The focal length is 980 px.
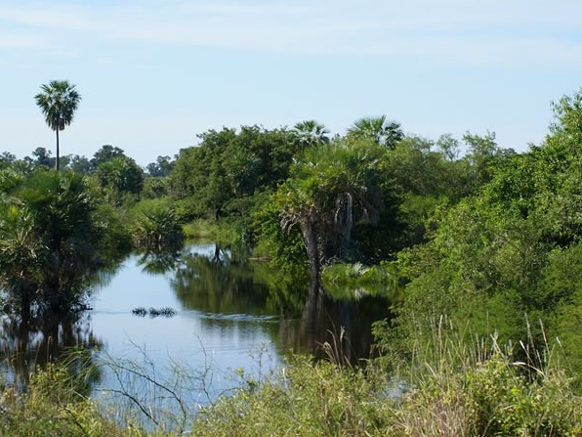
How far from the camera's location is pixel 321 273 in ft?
170

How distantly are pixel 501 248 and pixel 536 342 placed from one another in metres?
3.51

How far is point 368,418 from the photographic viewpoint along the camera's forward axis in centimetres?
796

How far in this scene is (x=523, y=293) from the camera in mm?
22153

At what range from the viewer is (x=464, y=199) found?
126 ft

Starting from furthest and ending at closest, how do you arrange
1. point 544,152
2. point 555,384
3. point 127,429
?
point 544,152
point 127,429
point 555,384

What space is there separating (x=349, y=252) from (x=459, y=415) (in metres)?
45.3

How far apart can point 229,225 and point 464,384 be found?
70316 mm

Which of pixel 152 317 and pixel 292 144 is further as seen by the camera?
pixel 292 144

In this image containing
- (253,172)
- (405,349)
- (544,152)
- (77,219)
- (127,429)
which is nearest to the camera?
(127,429)

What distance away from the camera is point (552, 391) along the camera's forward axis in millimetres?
7615

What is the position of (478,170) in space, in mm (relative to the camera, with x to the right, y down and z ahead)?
(11915, -3049, 62922)

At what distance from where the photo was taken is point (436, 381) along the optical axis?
7.56m

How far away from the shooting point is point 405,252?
36469 millimetres

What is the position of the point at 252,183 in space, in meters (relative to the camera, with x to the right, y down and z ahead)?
(-2.97, -2.71, 75.78)

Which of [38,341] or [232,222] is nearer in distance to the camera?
[38,341]

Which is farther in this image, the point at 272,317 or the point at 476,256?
the point at 272,317

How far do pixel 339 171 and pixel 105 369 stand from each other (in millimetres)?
28046

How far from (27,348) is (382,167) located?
2961cm

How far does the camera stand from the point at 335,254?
174 ft

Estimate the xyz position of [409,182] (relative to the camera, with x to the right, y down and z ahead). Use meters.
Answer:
(7.33, -2.23, 60.92)

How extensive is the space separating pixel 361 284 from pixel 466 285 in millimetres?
25711

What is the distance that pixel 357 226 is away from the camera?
5352 cm
